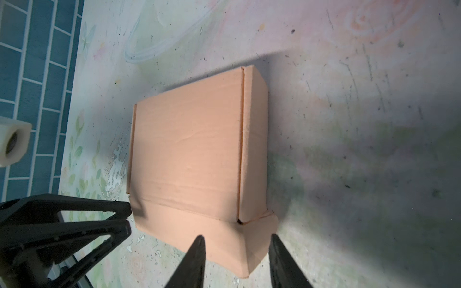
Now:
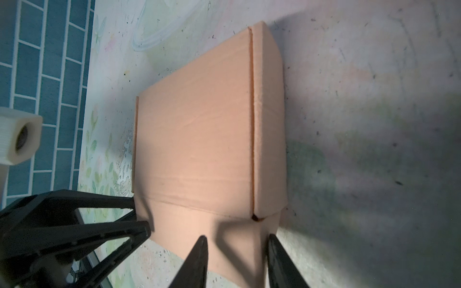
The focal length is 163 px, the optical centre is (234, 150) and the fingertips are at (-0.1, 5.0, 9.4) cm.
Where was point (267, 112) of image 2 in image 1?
[253, 137]
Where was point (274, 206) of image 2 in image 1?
[254, 213]
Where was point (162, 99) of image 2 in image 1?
[159, 114]
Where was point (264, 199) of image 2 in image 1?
[247, 207]
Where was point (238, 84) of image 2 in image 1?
[231, 113]
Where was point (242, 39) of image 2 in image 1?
[236, 76]
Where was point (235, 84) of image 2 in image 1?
[229, 112]
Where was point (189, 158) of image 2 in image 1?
[184, 166]
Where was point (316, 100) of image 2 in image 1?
[289, 120]
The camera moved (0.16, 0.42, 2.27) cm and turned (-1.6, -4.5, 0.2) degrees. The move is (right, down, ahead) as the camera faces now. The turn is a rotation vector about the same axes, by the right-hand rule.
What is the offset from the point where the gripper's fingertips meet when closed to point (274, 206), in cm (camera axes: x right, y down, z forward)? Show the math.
In image 1: (254, 213)
Lens distortion: small
Without the rotation = (254, 213) rotated by (1.6, 4.5, -0.2) degrees = (267, 208)
Shift in x = 267 - 274 = -7 px, too small to triangulate
Depth by eye ≈ 9.8 cm
Right of the camera ≈ 2.4 cm
Down from the camera ≈ 3.1 cm
From the fingertips = (right, down, depth) - fingertips = (2.4, 3.1, 9.8) - (-0.1, 5.0, 9.4) = (2.5, -1.9, 0.4) cm
Between the fingers? maybe
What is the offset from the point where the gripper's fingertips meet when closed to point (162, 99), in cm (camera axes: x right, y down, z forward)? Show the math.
In image 1: (159, 114)
Lens distortion: small, but non-square pixels can throw off triangulation
Depth by eye ≈ 15.0 cm
Right of the camera ≈ -6.6 cm
Down from the camera ≈ -4.4 cm
From the fingertips = (right, down, depth) - fingertips = (-6.6, -4.4, 15.0) - (-0.1, 5.0, 9.4) = (-6.5, -9.4, 5.6) cm
Between the fingers? no
